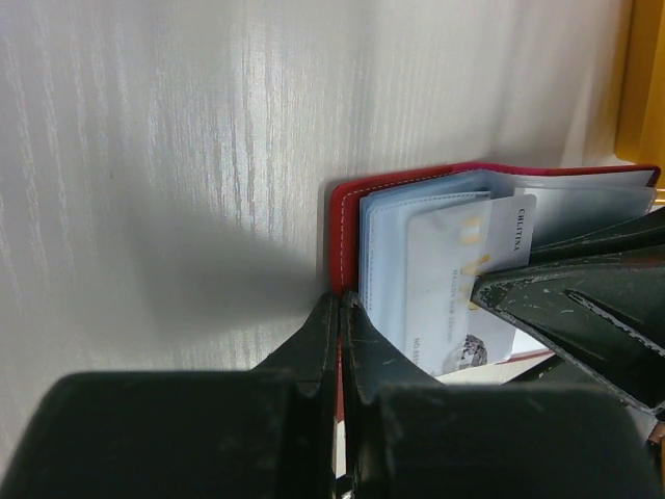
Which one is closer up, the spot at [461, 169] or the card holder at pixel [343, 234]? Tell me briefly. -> The card holder at pixel [343, 234] is in front.
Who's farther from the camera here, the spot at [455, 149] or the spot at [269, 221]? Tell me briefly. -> The spot at [455, 149] is farther.
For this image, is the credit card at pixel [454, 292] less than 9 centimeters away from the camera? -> No.
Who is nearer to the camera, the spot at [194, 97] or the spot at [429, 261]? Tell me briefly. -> The spot at [194, 97] is closer.
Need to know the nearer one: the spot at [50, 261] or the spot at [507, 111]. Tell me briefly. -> It's the spot at [50, 261].
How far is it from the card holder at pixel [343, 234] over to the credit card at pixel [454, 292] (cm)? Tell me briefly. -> ~5.8 centimeters
